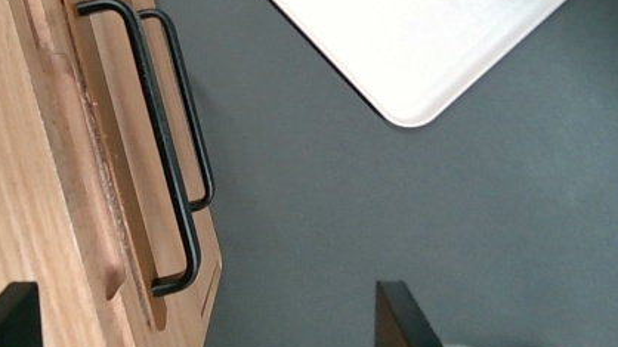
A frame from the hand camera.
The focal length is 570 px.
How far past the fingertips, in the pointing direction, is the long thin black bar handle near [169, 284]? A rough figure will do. ~15 centimeters
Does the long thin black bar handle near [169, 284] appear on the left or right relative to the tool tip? Left
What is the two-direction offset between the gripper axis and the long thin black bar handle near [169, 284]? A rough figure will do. Left: 3 centimeters; down: 7 centimeters
